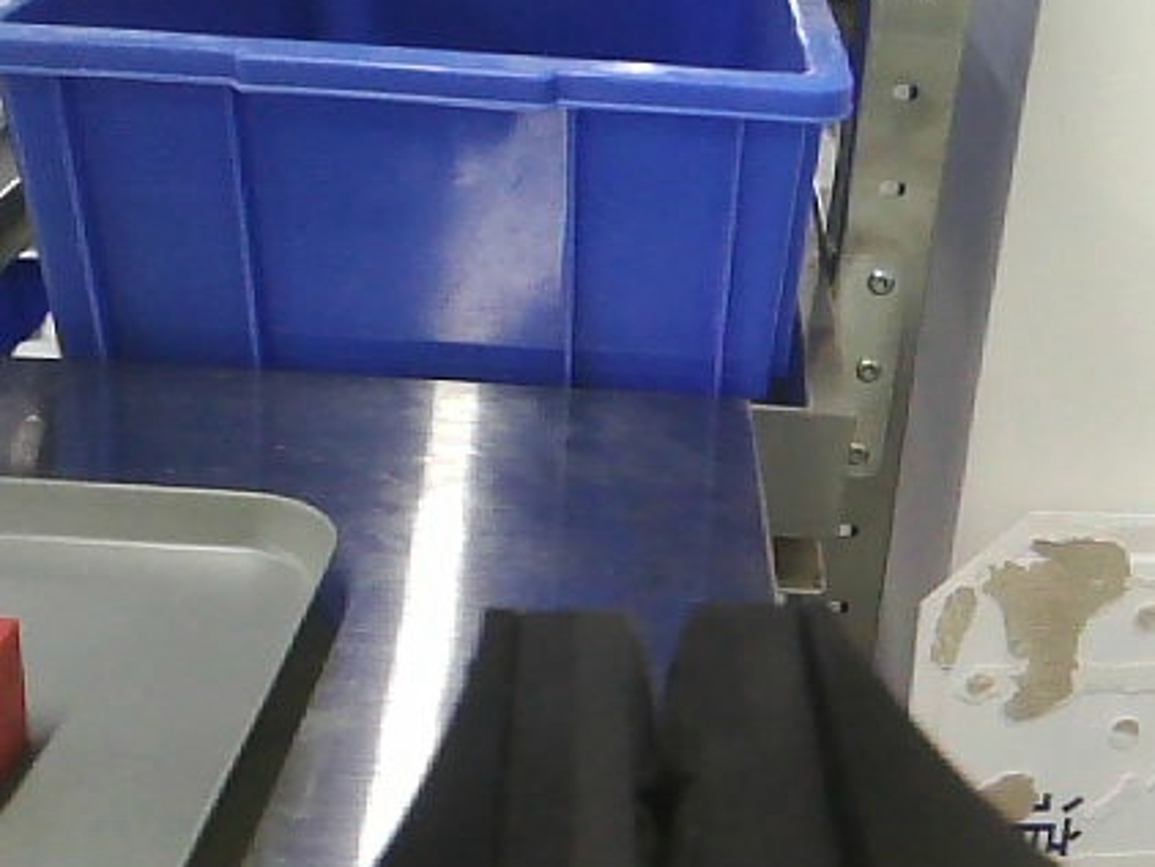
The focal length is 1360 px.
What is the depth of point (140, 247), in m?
0.568
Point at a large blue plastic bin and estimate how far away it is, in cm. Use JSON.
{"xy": [368, 110], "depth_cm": 53.3}
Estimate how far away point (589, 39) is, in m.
0.906
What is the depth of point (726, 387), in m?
0.596
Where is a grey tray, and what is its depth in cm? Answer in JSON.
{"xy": [160, 603], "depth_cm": 40.4}
